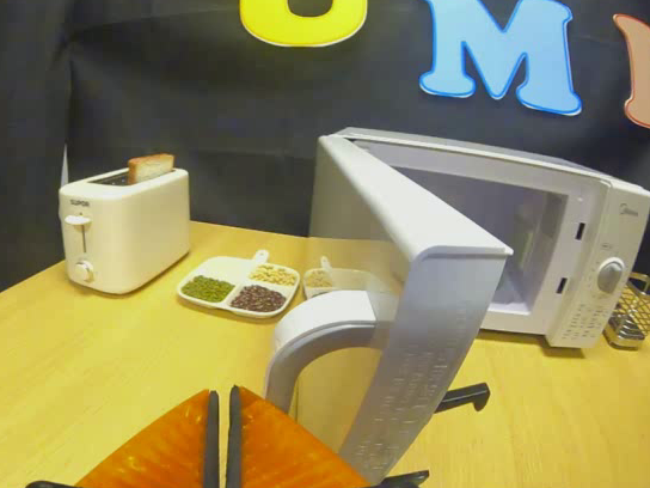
The straight-line distance between the toaster at 124,225 and the microwave at 564,237 is 52.5cm.
Looking at the toaster at 124,225 and the point at 243,380, the one further back is the toaster at 124,225.
The distance from the camera to the microwave at 564,237 is 38.9cm.
The front-to-back separation from the point at 11,65 back to the point at 13,209 is 11.6cm.
Looking through the camera, the point at 154,333 is about 40.4cm away.
The nearer to the camera, of the point at 222,364 and the point at 77,54, is the point at 222,364.
